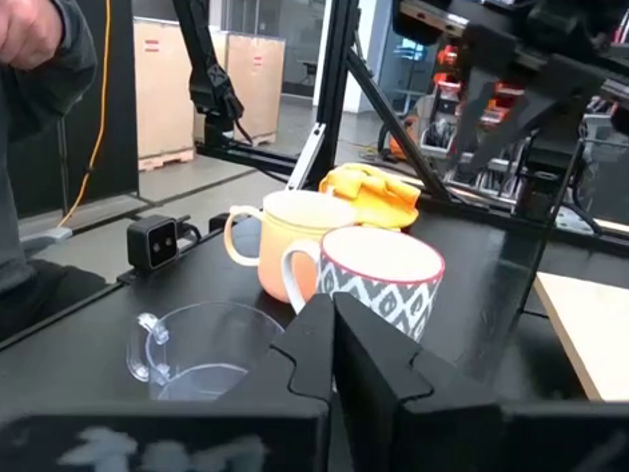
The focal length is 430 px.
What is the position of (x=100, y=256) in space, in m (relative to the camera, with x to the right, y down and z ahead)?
(-1.119, 0.105, 2.188)

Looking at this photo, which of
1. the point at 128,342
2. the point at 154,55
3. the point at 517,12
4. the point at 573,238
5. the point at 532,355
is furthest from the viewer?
the point at 154,55

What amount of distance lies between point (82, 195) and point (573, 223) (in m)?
2.711

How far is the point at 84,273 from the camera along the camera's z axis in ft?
2.742

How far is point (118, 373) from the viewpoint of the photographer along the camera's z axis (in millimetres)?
299

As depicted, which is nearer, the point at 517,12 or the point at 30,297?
the point at 517,12

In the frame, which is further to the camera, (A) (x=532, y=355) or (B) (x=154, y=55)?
(B) (x=154, y=55)

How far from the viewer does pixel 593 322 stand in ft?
1.215

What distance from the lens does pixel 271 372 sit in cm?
6.5

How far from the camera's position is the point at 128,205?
2846 millimetres

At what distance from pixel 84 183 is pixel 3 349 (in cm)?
263.9

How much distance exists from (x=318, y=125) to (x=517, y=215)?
36.0cm

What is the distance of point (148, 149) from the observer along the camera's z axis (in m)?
3.344

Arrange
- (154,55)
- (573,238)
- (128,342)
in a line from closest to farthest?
(128,342), (573,238), (154,55)

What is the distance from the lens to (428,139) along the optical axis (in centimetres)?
237.0

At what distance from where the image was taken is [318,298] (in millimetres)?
101

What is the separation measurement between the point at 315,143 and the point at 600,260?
18.20 inches

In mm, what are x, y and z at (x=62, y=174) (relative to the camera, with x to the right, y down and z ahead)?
(-1496, -363, 2457)

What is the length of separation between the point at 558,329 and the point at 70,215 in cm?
277.2

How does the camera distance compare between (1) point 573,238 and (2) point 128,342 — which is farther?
(1) point 573,238

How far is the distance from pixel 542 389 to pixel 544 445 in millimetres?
371

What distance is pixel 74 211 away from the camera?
8.551 feet

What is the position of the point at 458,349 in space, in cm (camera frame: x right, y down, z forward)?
(12.6, 10.0, 38.8)
